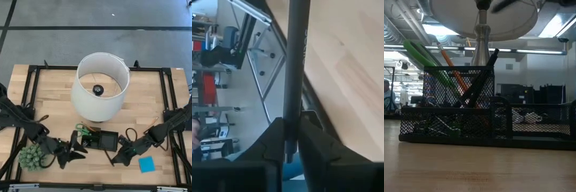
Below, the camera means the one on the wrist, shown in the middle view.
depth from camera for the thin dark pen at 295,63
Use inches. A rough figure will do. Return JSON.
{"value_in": 4}
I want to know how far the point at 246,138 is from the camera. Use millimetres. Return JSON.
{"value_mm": 2952}
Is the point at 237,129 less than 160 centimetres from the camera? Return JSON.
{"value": false}
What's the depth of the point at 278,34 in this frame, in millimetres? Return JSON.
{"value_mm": 436}
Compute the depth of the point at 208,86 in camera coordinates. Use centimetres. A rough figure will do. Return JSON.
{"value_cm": 352}
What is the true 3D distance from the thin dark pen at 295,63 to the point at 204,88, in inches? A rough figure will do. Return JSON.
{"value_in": 150}
